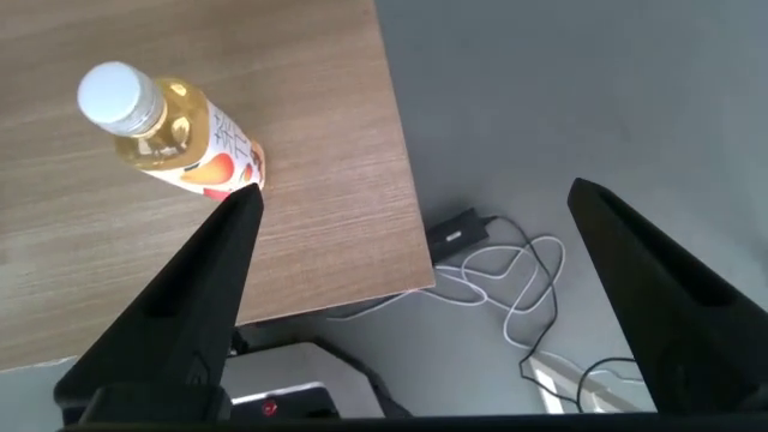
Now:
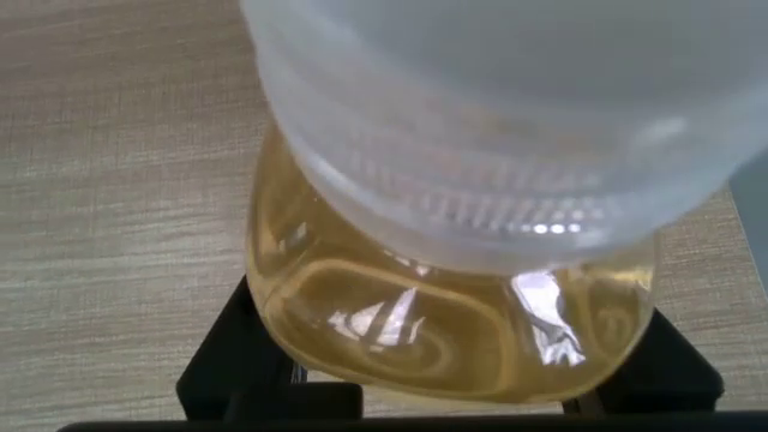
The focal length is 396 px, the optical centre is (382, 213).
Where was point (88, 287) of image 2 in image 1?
[81, 165]
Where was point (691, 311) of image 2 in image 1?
[366, 146]
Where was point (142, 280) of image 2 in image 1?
[106, 159]
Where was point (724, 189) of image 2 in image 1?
[387, 87]
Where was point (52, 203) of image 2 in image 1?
[57, 129]
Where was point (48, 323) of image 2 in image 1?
[65, 183]
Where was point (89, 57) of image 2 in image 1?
[64, 52]
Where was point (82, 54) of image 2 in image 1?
[60, 52]
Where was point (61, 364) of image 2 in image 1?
[74, 199]
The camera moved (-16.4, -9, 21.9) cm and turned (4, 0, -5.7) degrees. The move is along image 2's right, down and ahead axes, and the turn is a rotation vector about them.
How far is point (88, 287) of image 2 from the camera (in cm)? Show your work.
Match in image 1: (81, 165)
Lens distortion: small
Corrected for the turn = (81, 165) rotated by (-4, 0, 5.7) degrees = (88, 163)
Disparity in y = 163 - 287 = -124 px
Pixels from centre = 163 - 213 = -50 px
Depth = (focal length * move down - pixels from centre * move ahead) / disparity = (396 * (-9) - (-50) * 21.9) / (-124) = (-3564 - (-1095)) / (-124) = -2469 / (-124) = 19.9 cm
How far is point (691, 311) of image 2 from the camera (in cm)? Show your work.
Match in image 1: (366, 146)
Lens distortion: small
Corrected for the turn = (366, 146) rotated by (-4, 0, 5.7) degrees = (371, 173)
Disparity in x = 371 - 691 = -320 px
Pixels from centre = 371 - 382 = -11 px
Depth = (focal length * move right - pixels from centre * move ahead) / disparity = (396 * (-16.4) - (-11) * 21.9) / (-320) = (-6494.4 - (-240.9)) / (-320) = -6253.5 / (-320) = 19.5 cm
